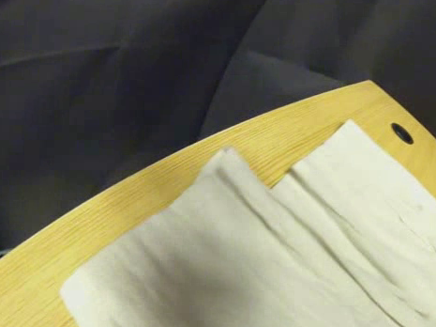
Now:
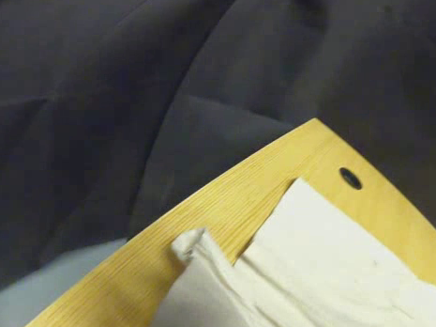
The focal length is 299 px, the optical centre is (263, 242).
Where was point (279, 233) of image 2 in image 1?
[329, 161]
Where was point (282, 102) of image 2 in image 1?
[338, 63]
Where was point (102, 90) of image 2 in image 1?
[168, 42]
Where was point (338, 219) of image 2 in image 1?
[388, 162]
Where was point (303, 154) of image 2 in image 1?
[356, 106]
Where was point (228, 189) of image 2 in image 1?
[282, 122]
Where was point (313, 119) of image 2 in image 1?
[367, 81]
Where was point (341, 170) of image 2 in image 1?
[393, 125]
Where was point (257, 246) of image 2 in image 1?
[307, 167]
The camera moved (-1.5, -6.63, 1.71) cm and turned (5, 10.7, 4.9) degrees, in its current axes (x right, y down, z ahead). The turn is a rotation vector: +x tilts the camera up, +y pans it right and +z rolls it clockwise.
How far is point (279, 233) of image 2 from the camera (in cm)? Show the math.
In image 1: (329, 161)
Lens distortion: too large to triangulate
Depth by eye ≈ 31.8 cm
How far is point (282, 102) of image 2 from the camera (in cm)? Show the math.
In image 1: (338, 63)
Lens distortion: too large to triangulate
Depth by eye ≈ 54.5 cm
